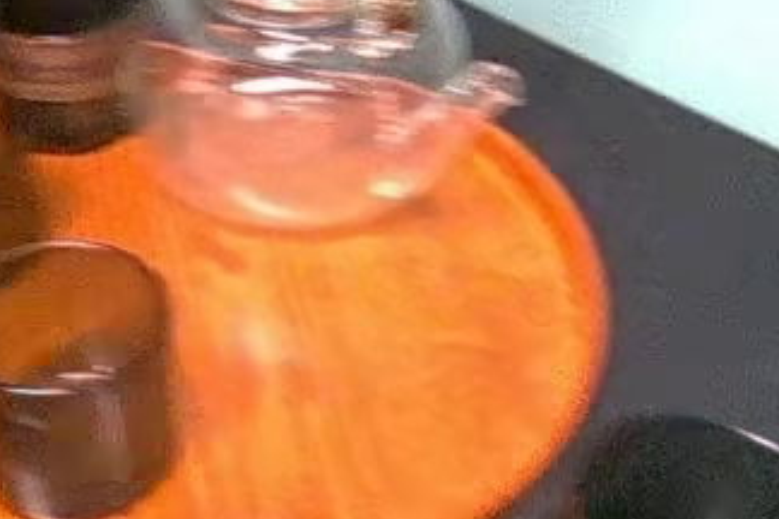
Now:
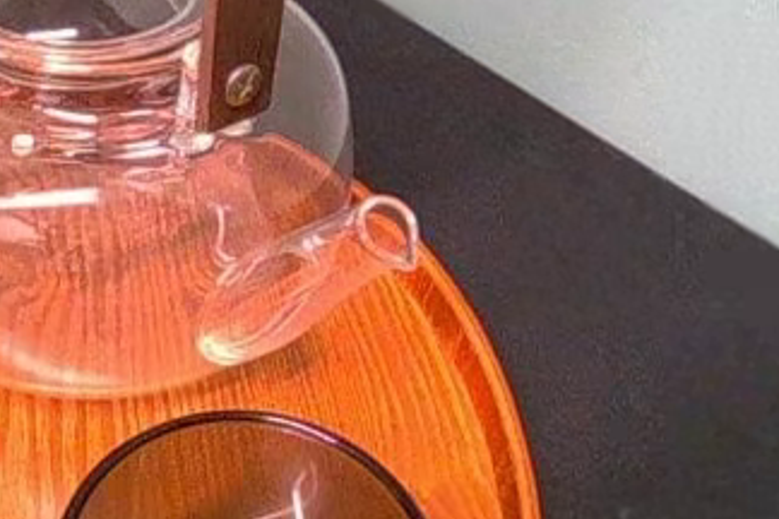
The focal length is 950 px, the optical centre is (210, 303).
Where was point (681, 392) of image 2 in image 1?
[691, 227]
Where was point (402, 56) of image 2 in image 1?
[483, 36]
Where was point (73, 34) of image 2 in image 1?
out of view
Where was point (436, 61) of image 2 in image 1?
[509, 38]
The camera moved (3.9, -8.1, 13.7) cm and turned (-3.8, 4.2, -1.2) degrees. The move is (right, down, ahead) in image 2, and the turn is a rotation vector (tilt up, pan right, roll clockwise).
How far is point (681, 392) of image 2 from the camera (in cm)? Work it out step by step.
Same point in image 1: (691, 227)
Lens distortion: small
Corrected for the turn = (691, 227) rotated by (3.8, -4.2, 1.2) degrees = (612, 176)
Disparity in y = 176 − 392 = -216 px
Pixels from centre = 176 − 303 = -127 px
Depth = (focal length × move down − pixels from centre × move ahead) ÷ disparity = (950 × (-8.1) − (-127) × 13.7) ÷ (-216) = (-7695 − (-1739.9)) ÷ (-216) = -5955.1 ÷ (-216) = 27.6 cm
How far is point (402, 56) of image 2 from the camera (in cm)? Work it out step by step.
Same point in image 1: (483, 36)
Lens distortion: small
Corrected for the turn = (483, 36) rotated by (3.8, -4.2, 1.2) degrees = (420, -23)
Disparity in y = -23 − 56 = -79 px
Pixels from centre = -23 − 303 = -326 px
Depth = (focal length × move down − pixels from centre × move ahead) ÷ disparity = (950 × (-8.1) − (-326) × 13.7) ÷ (-79) = (-7695 − (-4466.2)) ÷ (-79) = -3228.8 ÷ (-79) = 40.9 cm
